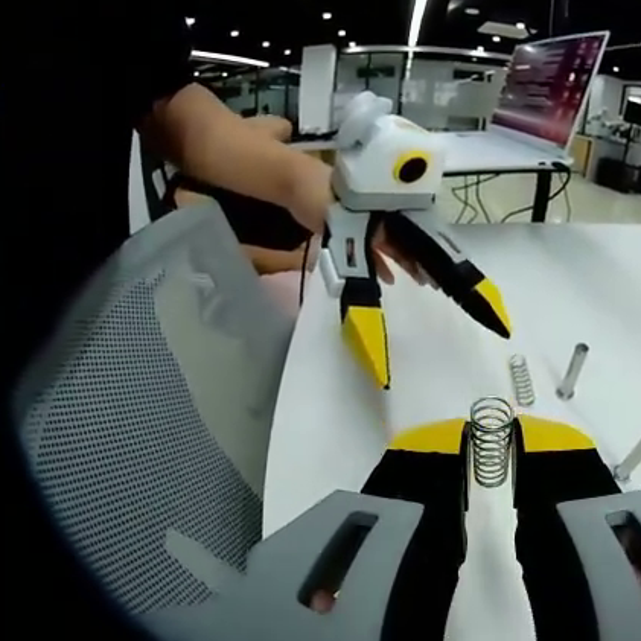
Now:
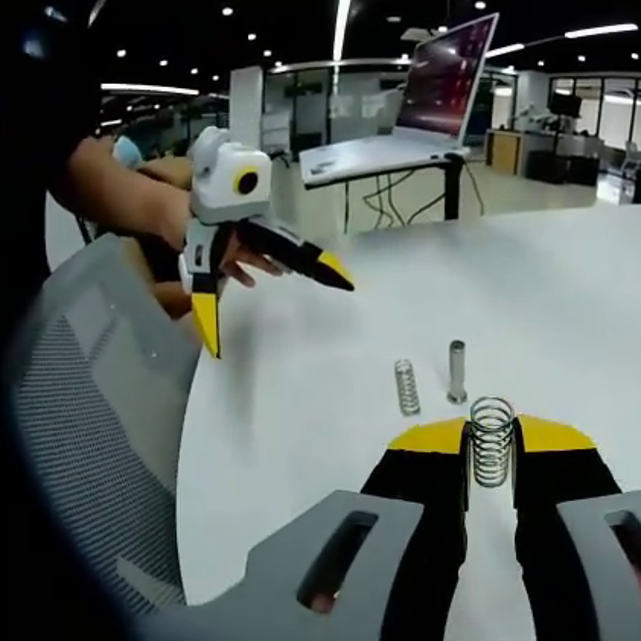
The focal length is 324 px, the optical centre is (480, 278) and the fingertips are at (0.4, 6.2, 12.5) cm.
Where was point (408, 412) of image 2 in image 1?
[522, 403]
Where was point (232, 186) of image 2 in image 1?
[391, 170]
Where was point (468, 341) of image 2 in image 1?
[589, 345]
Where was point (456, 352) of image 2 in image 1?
[579, 354]
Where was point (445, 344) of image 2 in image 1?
[570, 346]
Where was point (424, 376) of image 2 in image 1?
[537, 372]
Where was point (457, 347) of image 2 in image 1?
[582, 350]
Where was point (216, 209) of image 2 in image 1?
[367, 194]
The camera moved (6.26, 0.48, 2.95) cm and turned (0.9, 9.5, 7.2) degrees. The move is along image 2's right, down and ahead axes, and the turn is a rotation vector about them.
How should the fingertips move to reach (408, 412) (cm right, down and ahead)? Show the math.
Match in image 1: (522, 403)
Lens distortion: too large to triangulate
Depth by eye ≈ 23.2 cm
Right of the camera ≈ -5.6 cm
Down from the camera ≈ 10.4 cm
Offset = (right, down, depth) - fingertips = (-5.6, 10.4, 23.2) - (0.4, 6.2, 12.5) = (-6.0, 4.2, 10.7) cm
Between the fingers? no
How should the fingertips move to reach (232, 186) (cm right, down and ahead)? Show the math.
Match in image 1: (391, 170)
Lens distortion: too large to triangulate
Depth by eye ≈ 20.5 cm
Right of the camera ≈ -20.9 cm
Down from the camera ≈ -7.8 cm
Offset = (right, down, depth) - fingertips = (-20.9, -7.8, 20.5) - (0.4, 6.2, 12.5) = (-21.3, -14.0, 8.0) cm
Between the fingers? no
